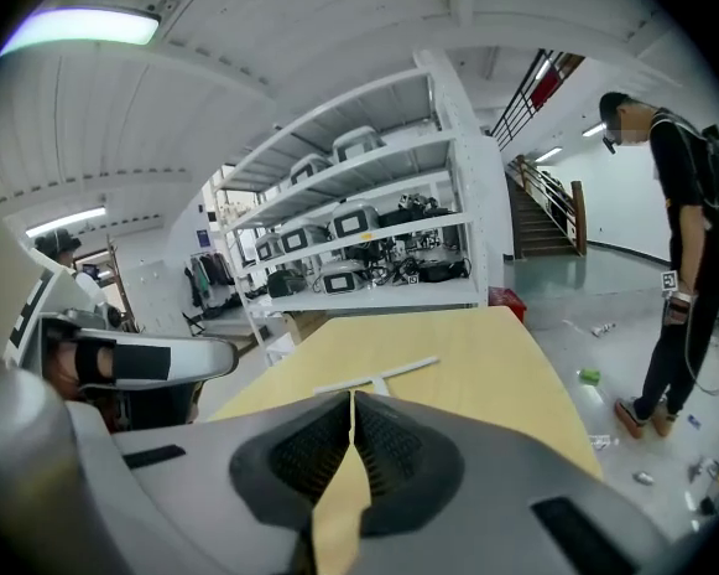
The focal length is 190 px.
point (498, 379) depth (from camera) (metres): 0.2
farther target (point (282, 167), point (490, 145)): point (490, 145)
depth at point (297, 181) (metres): 1.2
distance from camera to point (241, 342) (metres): 2.2
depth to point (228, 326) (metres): 2.8
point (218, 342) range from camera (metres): 0.1
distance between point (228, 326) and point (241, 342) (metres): 0.9
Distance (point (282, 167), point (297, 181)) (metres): 0.5
